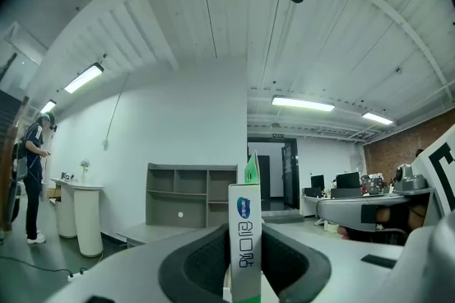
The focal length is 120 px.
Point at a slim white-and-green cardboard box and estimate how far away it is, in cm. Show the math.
Pixel: (243, 197)
Opposite edges: (229, 234), (261, 234)
Span in the image = 261 - 229 = 32 px
True span ~ 2.5 cm
Distance = focal length * true span / span in the image = 120 * 2.5 / 32 = 9.4 cm
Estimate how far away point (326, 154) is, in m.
3.672
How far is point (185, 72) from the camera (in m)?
1.279
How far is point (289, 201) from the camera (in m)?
3.836
